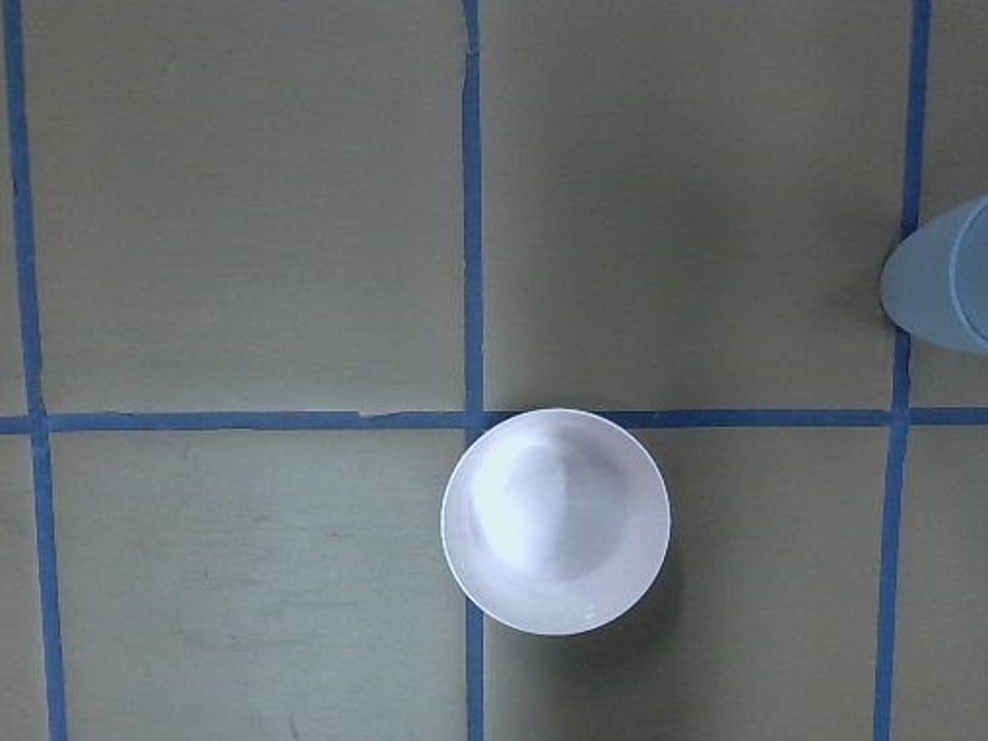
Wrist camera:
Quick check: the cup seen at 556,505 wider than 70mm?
yes

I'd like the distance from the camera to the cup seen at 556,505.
511mm

